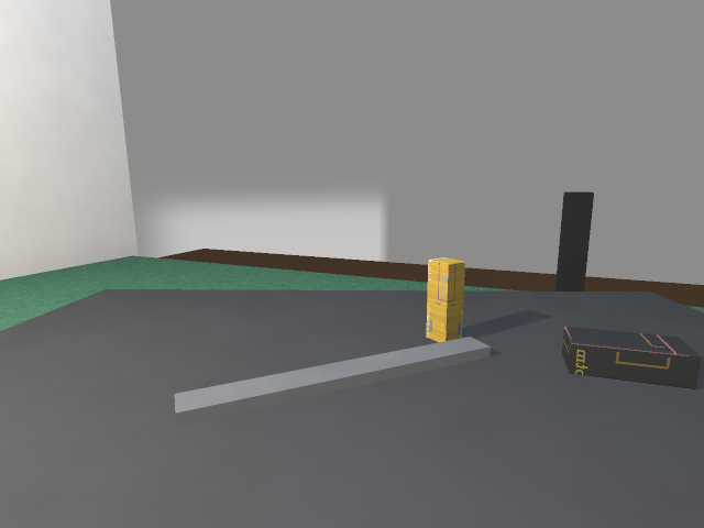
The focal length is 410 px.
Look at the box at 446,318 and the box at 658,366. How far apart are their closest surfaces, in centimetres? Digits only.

7.6

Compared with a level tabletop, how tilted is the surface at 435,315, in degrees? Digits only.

90

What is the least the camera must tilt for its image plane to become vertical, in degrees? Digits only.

11

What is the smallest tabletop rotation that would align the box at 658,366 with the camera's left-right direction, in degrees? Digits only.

19

